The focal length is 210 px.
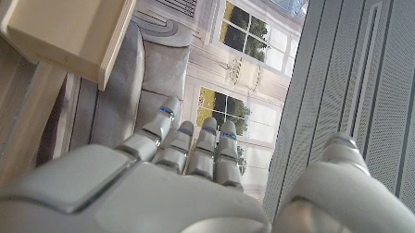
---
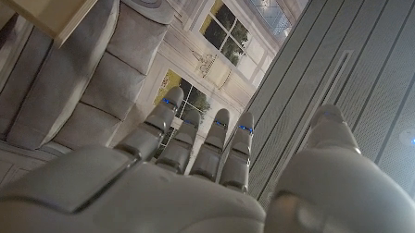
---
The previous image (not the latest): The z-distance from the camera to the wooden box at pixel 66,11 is 30 centimetres.
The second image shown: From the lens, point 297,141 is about 146 centimetres away.
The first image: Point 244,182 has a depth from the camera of 90 centimetres.
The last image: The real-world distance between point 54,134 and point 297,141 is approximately 138 centimetres.
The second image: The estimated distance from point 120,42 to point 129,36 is 4 centimetres.
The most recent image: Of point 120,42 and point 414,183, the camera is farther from point 414,183.
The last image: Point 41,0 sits 31 centimetres from the camera.
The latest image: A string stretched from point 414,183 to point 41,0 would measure 145 centimetres.
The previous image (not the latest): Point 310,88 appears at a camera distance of 163 centimetres.
